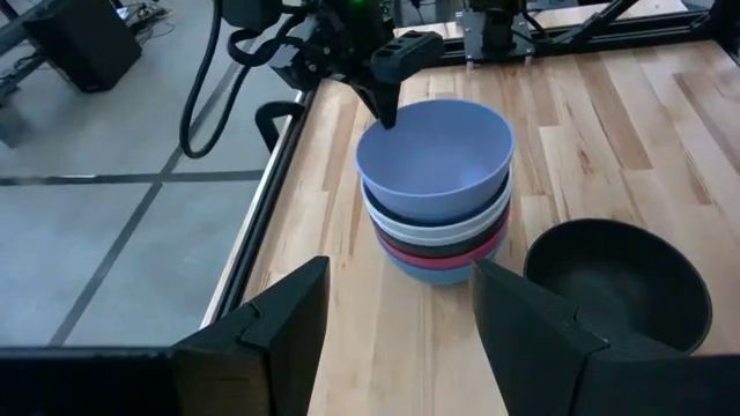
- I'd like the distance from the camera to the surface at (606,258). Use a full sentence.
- The distance between the lens and the surface at (606,258) is 15.6 inches.
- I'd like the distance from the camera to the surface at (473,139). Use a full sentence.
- The distance between the lens and the surface at (473,139) is 15.7 inches.
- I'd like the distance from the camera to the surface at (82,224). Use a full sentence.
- The distance between the lens and the surface at (82,224) is 80.3 inches.
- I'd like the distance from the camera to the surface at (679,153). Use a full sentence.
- The distance between the lens and the surface at (679,153) is 20.3 inches.
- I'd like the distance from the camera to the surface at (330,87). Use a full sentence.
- The distance between the lens and the surface at (330,87) is 30.9 inches.
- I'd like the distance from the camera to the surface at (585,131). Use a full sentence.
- The distance between the lens and the surface at (585,131) is 22.6 inches.
